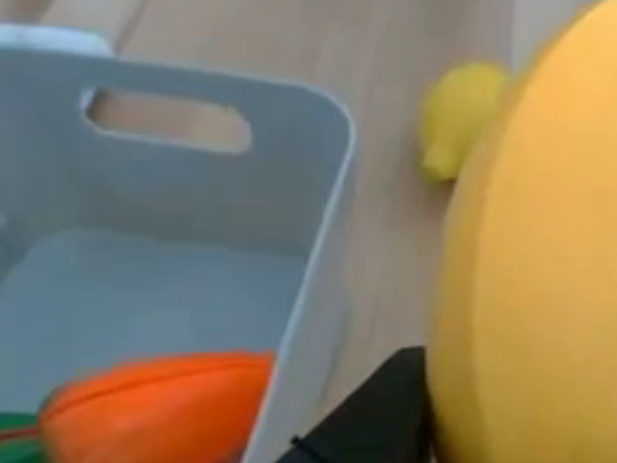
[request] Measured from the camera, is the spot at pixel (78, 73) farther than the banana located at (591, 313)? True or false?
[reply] True.
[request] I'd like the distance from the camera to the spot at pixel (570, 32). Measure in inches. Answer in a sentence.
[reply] Looking through the camera, the spot at pixel (570, 32) is about 3.7 inches away.
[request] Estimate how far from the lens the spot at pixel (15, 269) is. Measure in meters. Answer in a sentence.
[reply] The spot at pixel (15, 269) appears at a camera distance of 0.306 meters.
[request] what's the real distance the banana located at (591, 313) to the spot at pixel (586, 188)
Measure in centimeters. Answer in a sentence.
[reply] Measured point to point, the banana located at (591, 313) and the spot at pixel (586, 188) are 1.4 centimeters apart.
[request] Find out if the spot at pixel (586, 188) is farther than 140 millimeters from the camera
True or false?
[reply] False.
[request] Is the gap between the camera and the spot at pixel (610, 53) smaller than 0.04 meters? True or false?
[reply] False.
